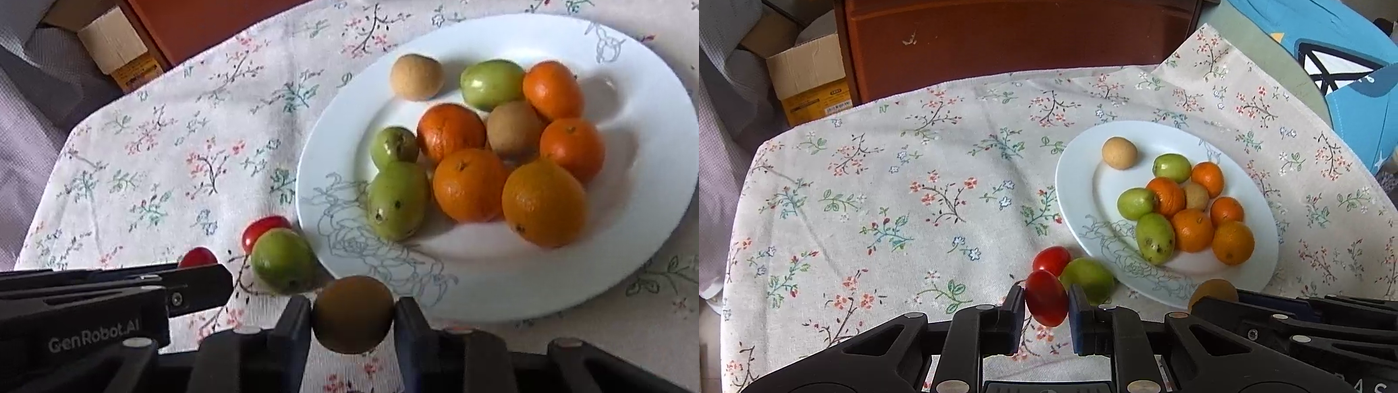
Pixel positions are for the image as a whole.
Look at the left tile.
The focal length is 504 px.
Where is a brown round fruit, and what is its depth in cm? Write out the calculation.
Position in the image: (355, 314)
Endpoints: (348, 354), (357, 275)
Apparent span = sqrt((357 - 348)^2 + (354 - 275)^2) = 80 px
Actual span: about 2.4 cm
Distance = focal length * actual span / apparent span = 504 * 2.4 / 80 = 15.1 cm
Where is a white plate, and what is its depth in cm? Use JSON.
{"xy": [654, 210], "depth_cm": 17.7}
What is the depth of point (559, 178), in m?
0.18
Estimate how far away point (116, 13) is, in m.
0.54
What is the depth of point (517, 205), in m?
0.19
